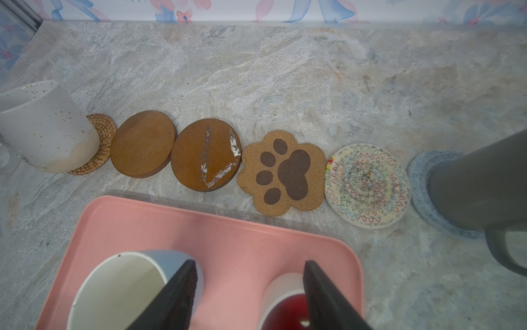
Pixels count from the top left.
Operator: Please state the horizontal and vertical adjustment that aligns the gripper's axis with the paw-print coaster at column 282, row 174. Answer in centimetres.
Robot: Aligning the claw with the paw-print coaster at column 282, row 174 in gripper coordinates takes 4.2 cm to the right and 4.3 cm down.
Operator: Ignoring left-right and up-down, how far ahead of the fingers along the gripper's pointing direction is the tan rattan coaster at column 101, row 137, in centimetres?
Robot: 24.2 cm in the pointing direction.
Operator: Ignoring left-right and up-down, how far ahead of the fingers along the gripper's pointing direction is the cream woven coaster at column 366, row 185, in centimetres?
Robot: 14.8 cm in the pointing direction.
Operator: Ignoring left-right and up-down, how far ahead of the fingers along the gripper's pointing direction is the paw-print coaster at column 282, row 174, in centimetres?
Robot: 17.2 cm in the pointing direction.
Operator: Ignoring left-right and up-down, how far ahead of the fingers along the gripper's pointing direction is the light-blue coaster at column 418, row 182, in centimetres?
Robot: 14.4 cm in the pointing direction.
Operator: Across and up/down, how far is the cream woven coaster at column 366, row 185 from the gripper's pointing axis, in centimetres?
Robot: Move the gripper 15.1 cm to the right and 4.5 cm down.
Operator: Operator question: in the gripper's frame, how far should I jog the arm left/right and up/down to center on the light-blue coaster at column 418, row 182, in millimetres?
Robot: To center the light-blue coaster at column 418, row 182 on the tool axis, the gripper moves 216 mm to the right and 38 mm down.
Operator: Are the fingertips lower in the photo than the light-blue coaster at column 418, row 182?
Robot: Yes.
